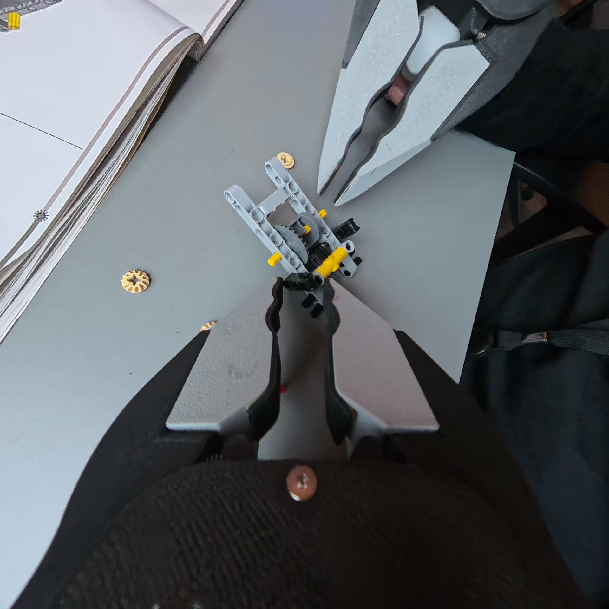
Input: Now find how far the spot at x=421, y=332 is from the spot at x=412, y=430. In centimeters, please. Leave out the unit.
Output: 13.7
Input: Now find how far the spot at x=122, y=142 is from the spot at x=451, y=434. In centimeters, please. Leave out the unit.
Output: 20.6
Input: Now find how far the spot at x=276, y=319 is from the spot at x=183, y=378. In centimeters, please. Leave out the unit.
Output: 4.4
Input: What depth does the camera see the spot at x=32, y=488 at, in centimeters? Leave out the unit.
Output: 10.9
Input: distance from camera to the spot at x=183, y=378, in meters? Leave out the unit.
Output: 0.076
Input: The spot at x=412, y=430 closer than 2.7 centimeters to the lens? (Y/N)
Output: N
